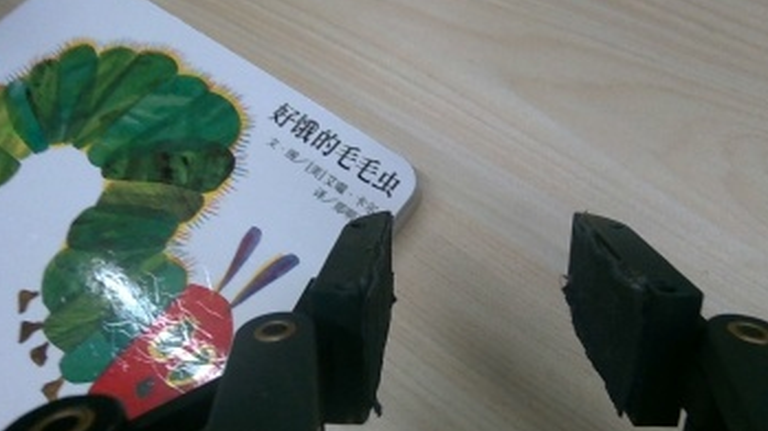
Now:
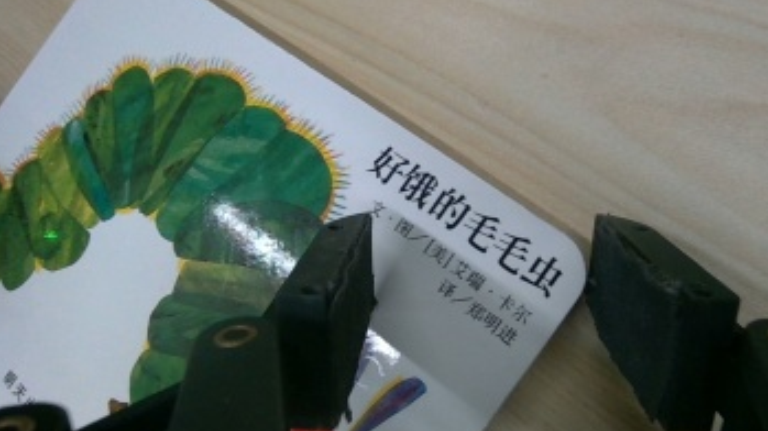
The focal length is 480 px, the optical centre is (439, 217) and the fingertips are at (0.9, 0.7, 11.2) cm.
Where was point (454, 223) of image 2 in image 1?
[328, 151]
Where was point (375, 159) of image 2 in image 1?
[274, 110]
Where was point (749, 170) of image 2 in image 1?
[618, 126]
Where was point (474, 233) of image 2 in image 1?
[341, 158]
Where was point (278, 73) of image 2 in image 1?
[206, 54]
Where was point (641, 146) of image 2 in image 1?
[533, 107]
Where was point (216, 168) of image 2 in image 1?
[147, 115]
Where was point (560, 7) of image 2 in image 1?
[482, 22]
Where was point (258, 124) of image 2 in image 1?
[186, 86]
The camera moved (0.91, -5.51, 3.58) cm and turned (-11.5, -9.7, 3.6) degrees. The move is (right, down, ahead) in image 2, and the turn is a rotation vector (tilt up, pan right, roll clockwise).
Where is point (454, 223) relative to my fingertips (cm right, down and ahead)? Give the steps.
Match in image 1: (328, 151)
Lens distortion: small
Without the rotation = (328, 151) rotated by (11.5, 9.7, -3.6) degrees = (401, 56)
Shift in y = 56 - 223 = -167 px
Pixels from centre = 56 - 217 = -161 px
Depth = (focal length * move down - pixels from centre * move ahead) / shift = (480 * (-5.51) - (-161) * 3.58) / (-167) = (-2644.8 - (-576.38)) / (-167) = -2068.42 / (-167) = 12.4 cm
Right of the camera = (x - centre x) * depth / focal length = (454 - 439) * 12.4 / 480 = 0.4 cm
Down from the camera = (y - centre y) * depth / focal length = (223 - 217) * 12.4 / 480 = 0.2 cm
From the fingertips = (right, down, depth) - fingertips = (0.4, 0.2, 12.4) - (0.9, 0.7, 11.2) = (-0.5, -0.5, 1.2) cm
Between the fingers? maybe
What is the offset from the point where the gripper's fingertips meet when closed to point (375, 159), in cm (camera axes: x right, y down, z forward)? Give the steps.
Match in image 1: (274, 110)
Lens distortion: small
Without the rotation = (274, 110) rotated by (11.5, 9.7, -3.6) degrees = (344, 19)
Shift in y = 19 - 159 = -140 px
Pixels from centre = 19 - 217 = -198 px
Depth = (focal length * move down - pixels from centre * move ahead) / shift = (480 * (-5.51) - (-198) * 3.58) / (-140) = (-2644.8 - (-708.84)) / (-140) = -1935.96 / (-140) = 13.8 cm
Right of the camera = (x - centre x) * depth / focal length = (375 - 439) * 13.8 / 480 = -1.8 cm
Down from the camera = (y - centre y) * depth / focal length = (159 - 217) * 13.8 / 480 = -1.7 cm
From the fingertips = (right, down, depth) - fingertips = (-1.8, -1.7, 13.8) - (0.9, 0.7, 11.2) = (-2.7, -2.4, 2.6) cm
Between the fingers? no
